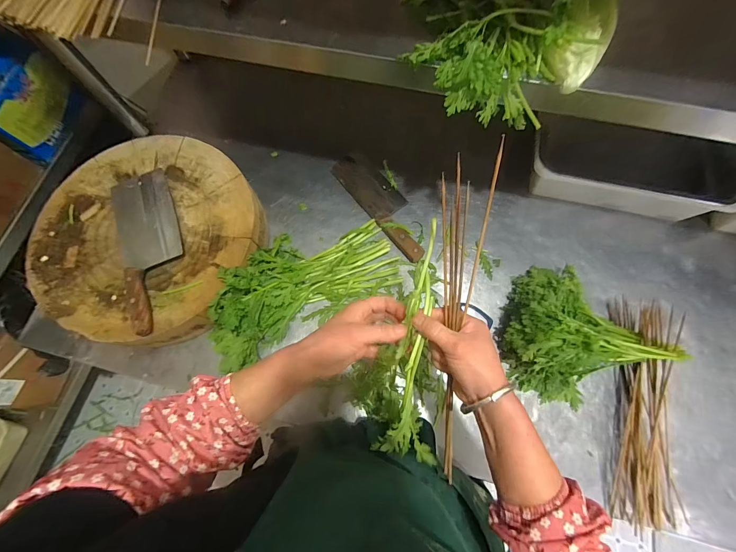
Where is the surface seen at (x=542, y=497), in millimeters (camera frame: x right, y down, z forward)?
(162, 206, 297)

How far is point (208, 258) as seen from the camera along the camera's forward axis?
22.70 inches

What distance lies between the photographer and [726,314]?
582 millimetres

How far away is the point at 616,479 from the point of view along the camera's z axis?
1.685 ft

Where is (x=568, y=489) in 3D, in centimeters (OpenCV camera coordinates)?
(19.2, 20.4, 30.6)

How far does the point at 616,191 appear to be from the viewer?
628 millimetres

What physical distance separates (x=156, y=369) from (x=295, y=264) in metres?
0.322

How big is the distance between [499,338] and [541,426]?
0.524 ft

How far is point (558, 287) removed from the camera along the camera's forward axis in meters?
0.535

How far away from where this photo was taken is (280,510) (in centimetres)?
22.3

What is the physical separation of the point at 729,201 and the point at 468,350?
62.5 centimetres

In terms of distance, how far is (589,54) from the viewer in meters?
0.371

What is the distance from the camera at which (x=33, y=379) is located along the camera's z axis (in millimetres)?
1043

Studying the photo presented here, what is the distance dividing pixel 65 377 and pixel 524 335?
1466 mm

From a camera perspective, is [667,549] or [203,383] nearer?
[203,383]

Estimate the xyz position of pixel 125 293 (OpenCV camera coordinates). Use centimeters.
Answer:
(-42.8, 3.1, 56.4)

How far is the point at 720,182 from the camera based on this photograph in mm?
580

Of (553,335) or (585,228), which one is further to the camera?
(585,228)

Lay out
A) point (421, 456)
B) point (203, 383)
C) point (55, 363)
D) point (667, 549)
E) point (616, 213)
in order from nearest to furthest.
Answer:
point (203, 383), point (421, 456), point (616, 213), point (55, 363), point (667, 549)

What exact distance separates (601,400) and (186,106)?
1087mm

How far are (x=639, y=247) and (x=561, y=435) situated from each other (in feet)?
1.350

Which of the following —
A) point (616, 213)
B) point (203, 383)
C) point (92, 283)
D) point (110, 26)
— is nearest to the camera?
point (203, 383)

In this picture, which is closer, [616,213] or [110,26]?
[110,26]
